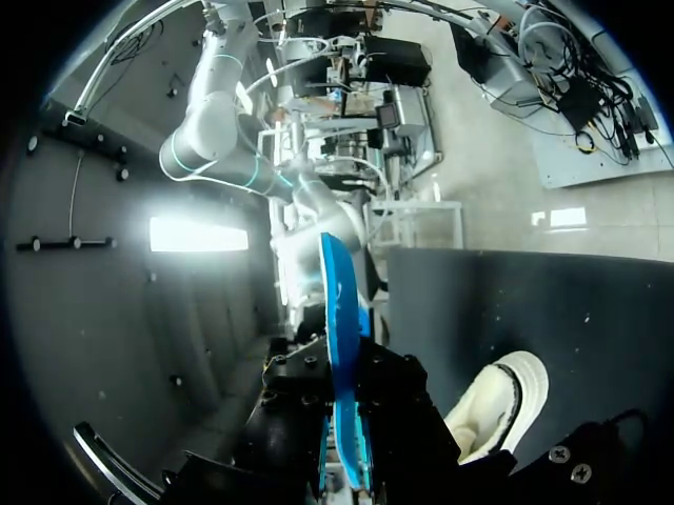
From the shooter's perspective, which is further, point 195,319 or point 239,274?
point 239,274

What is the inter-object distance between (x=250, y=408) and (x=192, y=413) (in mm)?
1097

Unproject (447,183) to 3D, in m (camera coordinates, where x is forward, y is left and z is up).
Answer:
(1.498, -0.787, 0.580)

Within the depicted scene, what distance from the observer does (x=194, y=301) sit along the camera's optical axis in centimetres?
282.2

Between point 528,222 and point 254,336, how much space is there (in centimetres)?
565.1

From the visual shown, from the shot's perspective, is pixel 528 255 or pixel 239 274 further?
pixel 239 274

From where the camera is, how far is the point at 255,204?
5.091 metres

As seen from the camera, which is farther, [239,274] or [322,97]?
[239,274]

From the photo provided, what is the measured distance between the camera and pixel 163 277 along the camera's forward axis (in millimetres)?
2208

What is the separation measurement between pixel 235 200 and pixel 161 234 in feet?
10.388

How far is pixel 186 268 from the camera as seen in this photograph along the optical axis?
8.957 feet

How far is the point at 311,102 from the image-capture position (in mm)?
1806

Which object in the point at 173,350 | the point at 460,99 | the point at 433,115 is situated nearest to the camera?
the point at 460,99

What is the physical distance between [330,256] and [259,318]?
591.3 cm

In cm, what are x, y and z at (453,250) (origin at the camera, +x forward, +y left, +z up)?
(32.8, -17.6, 1.4)

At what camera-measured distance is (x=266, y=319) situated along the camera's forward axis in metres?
5.432

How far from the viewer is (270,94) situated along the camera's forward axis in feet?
13.026

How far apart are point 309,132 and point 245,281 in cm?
405.1

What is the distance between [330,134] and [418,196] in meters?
1.059

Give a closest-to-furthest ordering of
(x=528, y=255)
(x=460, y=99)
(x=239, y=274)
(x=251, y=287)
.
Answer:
(x=528, y=255)
(x=460, y=99)
(x=239, y=274)
(x=251, y=287)

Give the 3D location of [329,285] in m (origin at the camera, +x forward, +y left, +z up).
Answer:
(0.092, 0.006, -0.011)

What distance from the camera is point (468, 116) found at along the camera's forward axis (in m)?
1.034

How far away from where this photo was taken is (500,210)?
0.953 metres
